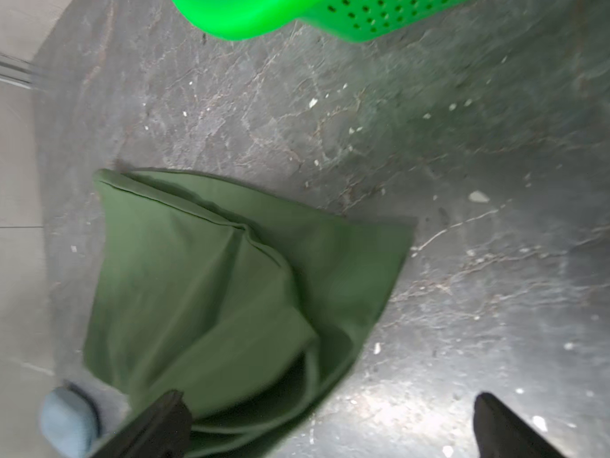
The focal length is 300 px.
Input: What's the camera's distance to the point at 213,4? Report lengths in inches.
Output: around 4.8 in
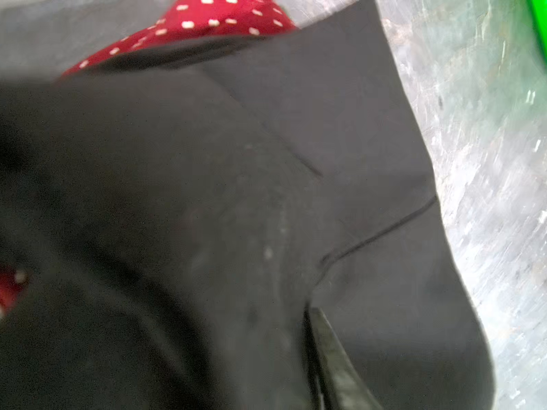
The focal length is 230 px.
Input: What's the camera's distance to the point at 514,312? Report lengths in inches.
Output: around 9.3 in
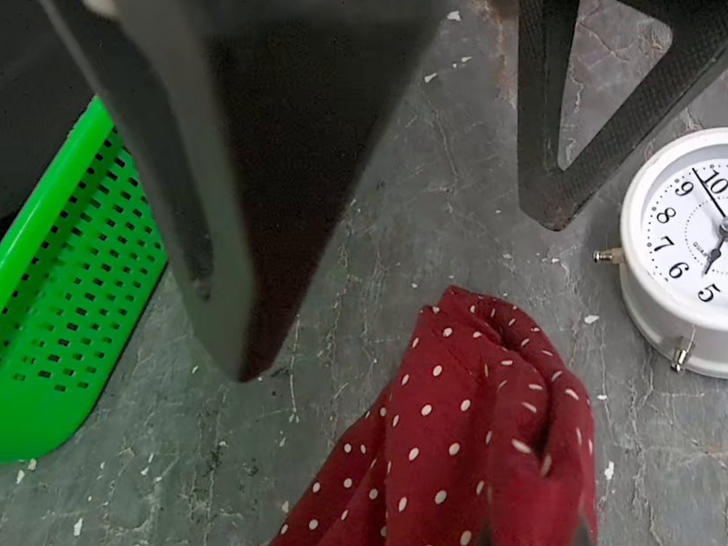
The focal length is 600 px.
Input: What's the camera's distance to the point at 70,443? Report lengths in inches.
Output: around 14.7 in
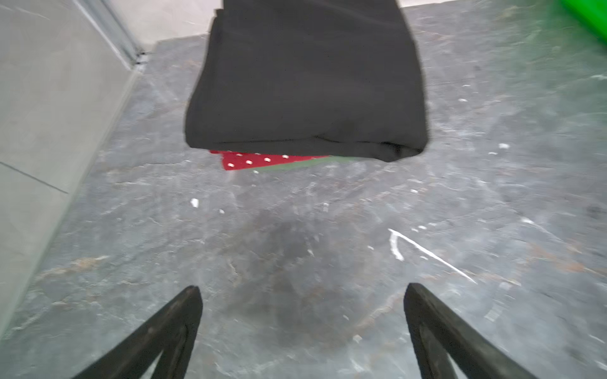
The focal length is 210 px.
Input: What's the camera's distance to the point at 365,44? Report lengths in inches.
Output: around 7.7 in
